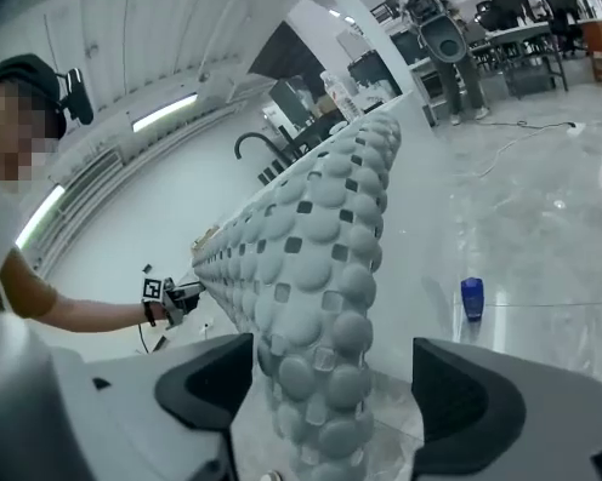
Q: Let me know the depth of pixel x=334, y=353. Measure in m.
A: 0.09m
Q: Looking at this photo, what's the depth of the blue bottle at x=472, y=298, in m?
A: 0.30m
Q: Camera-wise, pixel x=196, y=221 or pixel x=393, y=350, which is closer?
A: pixel x=393, y=350
